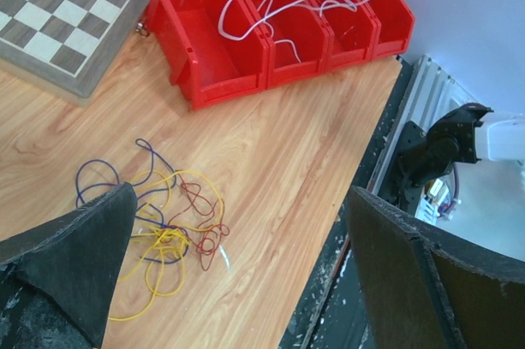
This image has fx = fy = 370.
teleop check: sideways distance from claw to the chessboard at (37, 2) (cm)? About 24.7 centimetres to the left.
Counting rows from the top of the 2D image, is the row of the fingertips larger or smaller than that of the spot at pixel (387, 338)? The row number is smaller for the fingertips.
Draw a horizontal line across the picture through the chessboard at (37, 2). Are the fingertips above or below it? In the picture, the fingertips are below the chessboard at (37, 2).
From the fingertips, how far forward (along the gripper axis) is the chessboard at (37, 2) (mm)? About 334 millimetres, forward only.
